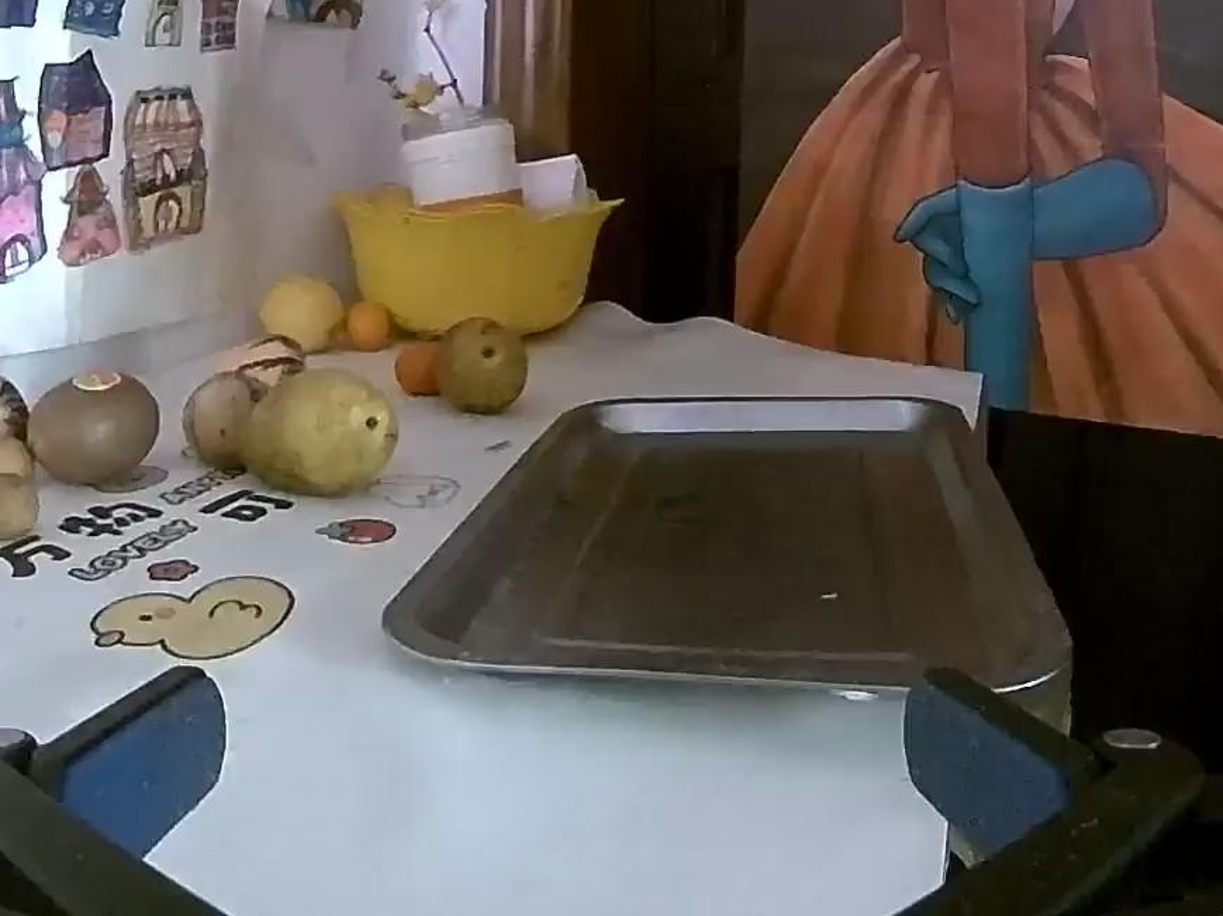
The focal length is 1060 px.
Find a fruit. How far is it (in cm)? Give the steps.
Location: (321, 435)
Edges: (248, 426), (395, 438)
Size in pixels = sqrt((395 - 248)**2 + (438 - 426)**2) = 147 px
Physical size ~ 6.5 cm
Depth = focal length * physical size / size in pixels = 1060 * 6.5 / 147 = 46.9 cm
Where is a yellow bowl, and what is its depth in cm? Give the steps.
Location: (508, 263)
Edges: (354, 257), (587, 272)
Size in pixels = sqrt((587 - 354)**2 + (272 - 257)**2) = 233 px
Physical size ~ 16.7 cm
Depth = focal length * physical size / size in pixels = 1060 * 16.7 / 233 = 76.0 cm
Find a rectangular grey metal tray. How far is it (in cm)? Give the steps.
Location: (821, 543)
Edges: (472, 513), (1036, 567)
Size in pixels = sqrt((1036 - 472)**2 + (567 - 513)**2) = 567 px
Physical size ~ 21.2 cm
Depth = focal length * physical size / size in pixels = 1060 * 21.2 / 567 = 39.6 cm
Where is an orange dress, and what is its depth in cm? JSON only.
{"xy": [1196, 327], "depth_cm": 86.8}
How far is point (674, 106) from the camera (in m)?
1.023
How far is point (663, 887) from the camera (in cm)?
21.9
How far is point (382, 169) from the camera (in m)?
0.851
